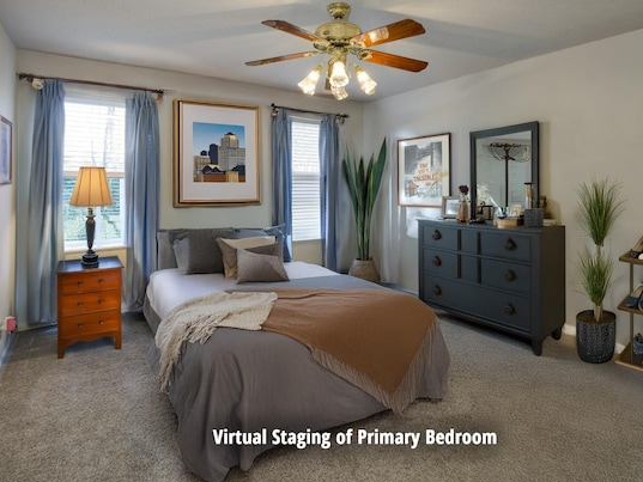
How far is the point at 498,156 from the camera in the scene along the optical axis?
13.3 feet

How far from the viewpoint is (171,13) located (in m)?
2.88

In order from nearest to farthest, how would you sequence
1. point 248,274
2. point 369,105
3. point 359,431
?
point 359,431, point 248,274, point 369,105

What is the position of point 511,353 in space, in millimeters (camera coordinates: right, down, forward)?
(1518, 896, 3360)

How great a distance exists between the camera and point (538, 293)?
328cm

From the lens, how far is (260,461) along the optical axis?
2048mm

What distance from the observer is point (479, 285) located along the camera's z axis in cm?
372

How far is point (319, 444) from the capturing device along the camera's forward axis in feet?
7.15

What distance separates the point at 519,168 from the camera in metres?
3.89

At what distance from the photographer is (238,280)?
3.30 metres

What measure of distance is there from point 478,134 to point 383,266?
2094mm

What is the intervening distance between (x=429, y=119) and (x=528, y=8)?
6.74ft

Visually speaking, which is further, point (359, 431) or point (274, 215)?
point (274, 215)

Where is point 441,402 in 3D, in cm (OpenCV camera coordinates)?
(73, 98, 258)

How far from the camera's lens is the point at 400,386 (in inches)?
96.1

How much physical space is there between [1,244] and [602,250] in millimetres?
4698

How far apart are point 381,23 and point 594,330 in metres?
2.72

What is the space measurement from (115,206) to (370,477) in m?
3.50

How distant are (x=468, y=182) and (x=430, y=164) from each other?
56 centimetres

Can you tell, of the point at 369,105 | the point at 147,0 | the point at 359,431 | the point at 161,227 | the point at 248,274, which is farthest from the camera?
the point at 369,105

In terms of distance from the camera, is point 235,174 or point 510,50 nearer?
point 510,50

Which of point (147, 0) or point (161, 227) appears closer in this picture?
point (147, 0)

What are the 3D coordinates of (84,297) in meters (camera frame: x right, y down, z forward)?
(-1.86, 0.44, 3.36)
